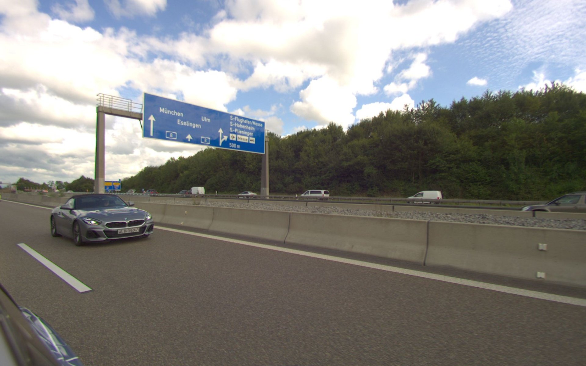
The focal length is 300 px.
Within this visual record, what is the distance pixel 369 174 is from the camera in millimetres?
52224

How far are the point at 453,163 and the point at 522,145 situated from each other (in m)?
8.87

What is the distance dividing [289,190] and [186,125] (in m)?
37.0

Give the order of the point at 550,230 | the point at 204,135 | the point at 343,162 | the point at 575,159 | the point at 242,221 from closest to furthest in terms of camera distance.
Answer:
the point at 550,230
the point at 242,221
the point at 204,135
the point at 575,159
the point at 343,162

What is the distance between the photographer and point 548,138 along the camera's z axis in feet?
135

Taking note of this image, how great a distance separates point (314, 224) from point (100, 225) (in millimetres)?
7416

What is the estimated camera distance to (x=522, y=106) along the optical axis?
46947 millimetres

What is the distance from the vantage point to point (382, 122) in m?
64.7

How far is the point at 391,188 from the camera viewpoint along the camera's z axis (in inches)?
2005

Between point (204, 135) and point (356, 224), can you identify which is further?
point (204, 135)

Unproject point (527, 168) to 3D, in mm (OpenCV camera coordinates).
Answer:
(30286, -1699, 38604)

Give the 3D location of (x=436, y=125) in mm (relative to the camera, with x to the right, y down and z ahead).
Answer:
(25576, -9489, 52651)

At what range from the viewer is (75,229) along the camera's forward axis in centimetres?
968

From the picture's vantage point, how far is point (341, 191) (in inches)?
2198

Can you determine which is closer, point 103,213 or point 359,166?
point 103,213

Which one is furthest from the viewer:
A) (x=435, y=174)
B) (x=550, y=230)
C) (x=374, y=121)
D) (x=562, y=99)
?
(x=374, y=121)

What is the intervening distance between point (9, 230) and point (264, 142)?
93.7 feet

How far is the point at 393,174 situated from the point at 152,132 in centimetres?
3891

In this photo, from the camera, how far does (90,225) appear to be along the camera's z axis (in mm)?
9945

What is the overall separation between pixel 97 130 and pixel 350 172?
40.3m

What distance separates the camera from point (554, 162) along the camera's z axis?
38582mm

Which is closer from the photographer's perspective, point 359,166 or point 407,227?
point 407,227

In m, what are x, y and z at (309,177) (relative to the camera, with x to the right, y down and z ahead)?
(4.41, -0.93, 64.07)
